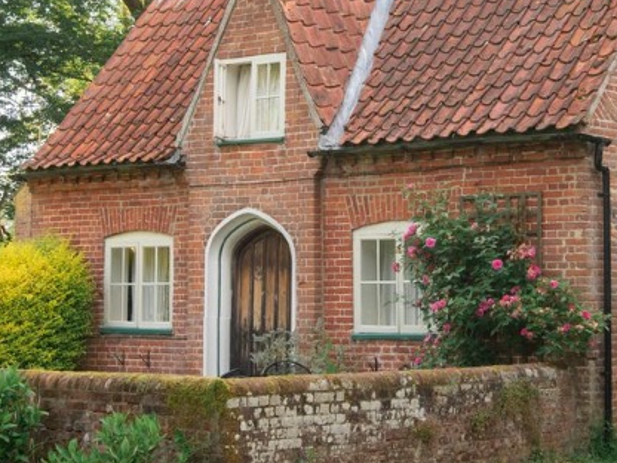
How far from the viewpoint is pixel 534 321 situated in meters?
15.4

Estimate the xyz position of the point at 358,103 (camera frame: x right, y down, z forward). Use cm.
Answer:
(64, -166, 1854)

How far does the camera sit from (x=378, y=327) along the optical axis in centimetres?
1795

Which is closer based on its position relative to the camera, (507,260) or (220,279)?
(507,260)

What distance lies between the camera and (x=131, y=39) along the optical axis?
23499mm

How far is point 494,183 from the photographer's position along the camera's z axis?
16.7m

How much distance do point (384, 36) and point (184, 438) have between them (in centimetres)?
909

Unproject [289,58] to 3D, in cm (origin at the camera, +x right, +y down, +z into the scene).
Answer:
(-24, -225, 1863)

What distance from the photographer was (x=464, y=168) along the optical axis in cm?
1695

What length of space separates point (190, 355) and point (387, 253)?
12.0 feet

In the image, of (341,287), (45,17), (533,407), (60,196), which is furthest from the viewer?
(45,17)

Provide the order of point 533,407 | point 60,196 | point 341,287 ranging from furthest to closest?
point 60,196, point 341,287, point 533,407

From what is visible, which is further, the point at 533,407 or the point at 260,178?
the point at 260,178

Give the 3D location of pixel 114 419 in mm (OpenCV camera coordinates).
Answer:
(-1517, 1471, 11591)

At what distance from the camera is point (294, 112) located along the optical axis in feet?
60.9

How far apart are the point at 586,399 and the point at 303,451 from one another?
473 cm

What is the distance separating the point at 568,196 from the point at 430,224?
5.35 feet

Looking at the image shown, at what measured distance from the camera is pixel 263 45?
19.0m

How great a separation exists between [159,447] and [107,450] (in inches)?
19.2

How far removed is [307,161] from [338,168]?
0.45 metres

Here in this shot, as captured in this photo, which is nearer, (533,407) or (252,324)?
(533,407)

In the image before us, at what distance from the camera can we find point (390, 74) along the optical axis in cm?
1864

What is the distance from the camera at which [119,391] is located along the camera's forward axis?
12.3 m
